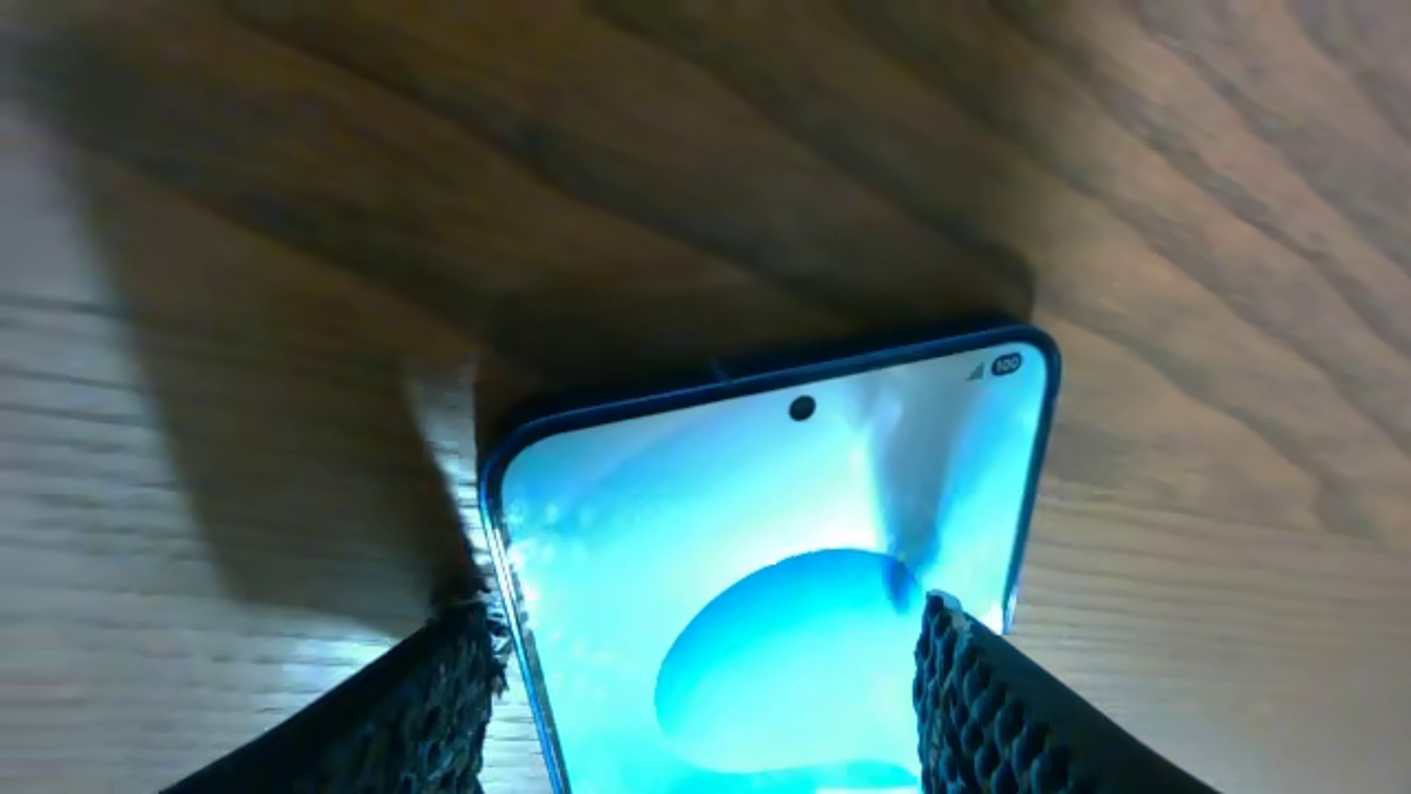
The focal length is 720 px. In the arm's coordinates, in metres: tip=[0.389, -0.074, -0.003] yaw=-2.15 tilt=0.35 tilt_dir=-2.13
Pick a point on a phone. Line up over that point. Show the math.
Phone: at (733, 517)
Going straight down, the gripper lands at: (698, 639)
Gap right in the picture ≈ 0.005 m
Gap up in the picture ≈ 0.019 m
Picture right, in the arm's axes = (cos(yaw), sin(yaw)) = (cos(-2.15), sin(-2.15)) = (-0.547, -0.837)
Picture up, in the arm's axes = (-sin(yaw), cos(yaw)) = (0.837, -0.547)
Move = gap right · picture right + gap up · picture up = 0.005 · (-0.547, -0.837) + 0.019 · (0.837, -0.547) = (0.013, -0.015) m
Target = tip + move = (0.389, -0.074) + (0.013, -0.015) = (0.402, -0.089) m
Distance to move = √(0.013² + (-0.015)²) = 0.01985 m
Already lined up (within 0.02 m)? 0.01985 < 0.02, so yes
